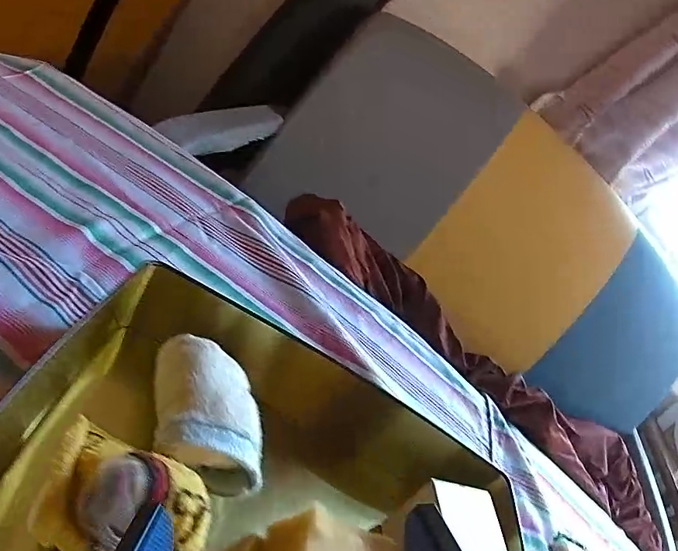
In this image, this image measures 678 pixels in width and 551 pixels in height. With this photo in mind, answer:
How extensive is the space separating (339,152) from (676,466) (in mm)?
1330

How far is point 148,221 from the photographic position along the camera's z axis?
36.5 centimetres

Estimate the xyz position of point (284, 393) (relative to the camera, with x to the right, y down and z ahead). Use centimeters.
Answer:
(-3.3, 7.1, 28.2)

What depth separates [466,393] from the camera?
47.6 centimetres

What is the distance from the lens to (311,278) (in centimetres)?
45.2

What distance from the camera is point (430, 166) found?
0.962 meters

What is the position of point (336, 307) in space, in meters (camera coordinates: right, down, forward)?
(-0.003, 0.029, 0.437)

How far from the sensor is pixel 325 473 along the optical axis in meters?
0.270

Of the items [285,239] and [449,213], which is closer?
[285,239]

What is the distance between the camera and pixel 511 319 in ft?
3.275

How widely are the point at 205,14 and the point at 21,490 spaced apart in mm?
1332

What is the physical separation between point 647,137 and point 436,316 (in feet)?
2.692

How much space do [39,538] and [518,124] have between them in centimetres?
104.9

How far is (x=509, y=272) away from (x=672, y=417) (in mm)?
916

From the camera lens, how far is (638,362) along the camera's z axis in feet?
3.276

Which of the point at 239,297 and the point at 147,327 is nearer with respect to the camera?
the point at 147,327

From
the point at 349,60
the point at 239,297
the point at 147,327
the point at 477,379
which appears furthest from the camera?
the point at 349,60

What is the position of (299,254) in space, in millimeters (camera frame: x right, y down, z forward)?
(-39, -21, 475)

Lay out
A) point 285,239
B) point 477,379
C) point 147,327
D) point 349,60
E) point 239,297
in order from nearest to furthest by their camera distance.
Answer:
point 147,327 < point 239,297 < point 285,239 < point 477,379 < point 349,60

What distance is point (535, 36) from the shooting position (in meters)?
1.058

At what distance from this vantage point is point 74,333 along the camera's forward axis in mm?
175

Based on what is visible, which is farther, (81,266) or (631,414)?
(631,414)

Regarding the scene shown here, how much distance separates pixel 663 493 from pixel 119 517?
137.6 cm
